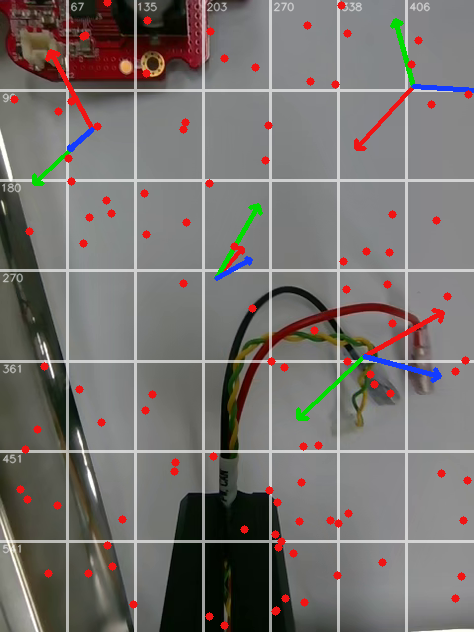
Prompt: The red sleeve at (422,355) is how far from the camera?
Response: ~11.7 centimetres.

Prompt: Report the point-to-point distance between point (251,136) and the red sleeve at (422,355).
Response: ~8.1 centimetres.

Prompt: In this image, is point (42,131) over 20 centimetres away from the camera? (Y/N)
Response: N.

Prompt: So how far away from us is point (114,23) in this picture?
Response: ~9.6 centimetres.

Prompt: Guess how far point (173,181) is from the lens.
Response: ~11.1 centimetres.

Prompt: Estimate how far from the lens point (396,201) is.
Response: ~10.8 centimetres.

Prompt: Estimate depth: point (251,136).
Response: ~10.7 centimetres.

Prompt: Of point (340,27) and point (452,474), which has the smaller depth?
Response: Point (340,27).

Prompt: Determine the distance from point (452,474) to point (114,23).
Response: ~16.5 centimetres.

